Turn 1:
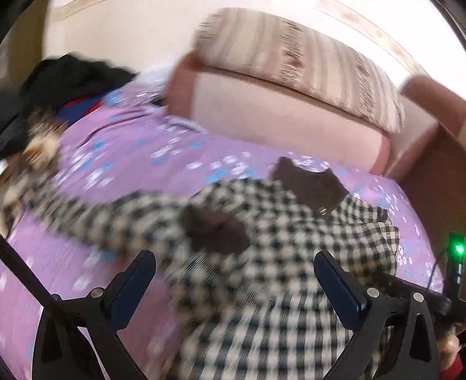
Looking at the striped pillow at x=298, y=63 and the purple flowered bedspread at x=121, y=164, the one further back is the striped pillow.
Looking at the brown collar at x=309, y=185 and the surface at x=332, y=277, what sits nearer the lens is the surface at x=332, y=277.
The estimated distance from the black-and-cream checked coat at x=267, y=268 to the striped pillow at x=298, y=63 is four hundred seventy-four millimetres.
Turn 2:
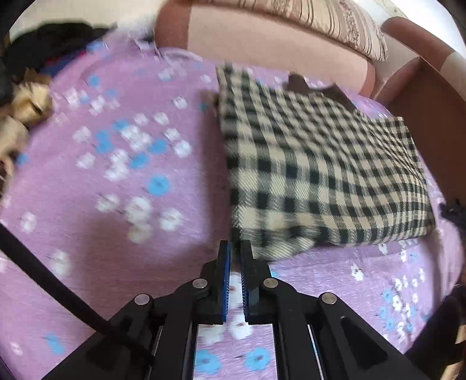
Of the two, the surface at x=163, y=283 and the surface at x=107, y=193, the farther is the surface at x=107, y=193.
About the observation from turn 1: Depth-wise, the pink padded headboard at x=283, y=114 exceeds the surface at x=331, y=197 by one hundred twenty-three millimetres.
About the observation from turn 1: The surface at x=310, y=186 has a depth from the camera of three hundred fifty-two millimetres.
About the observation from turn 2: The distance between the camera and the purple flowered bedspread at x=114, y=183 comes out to one hundred sixty-seven millimetres.
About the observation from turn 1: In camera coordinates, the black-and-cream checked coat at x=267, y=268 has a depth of two hundred twenty-three millimetres.
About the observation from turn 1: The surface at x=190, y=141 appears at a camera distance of four hundred twenty-one millimetres.
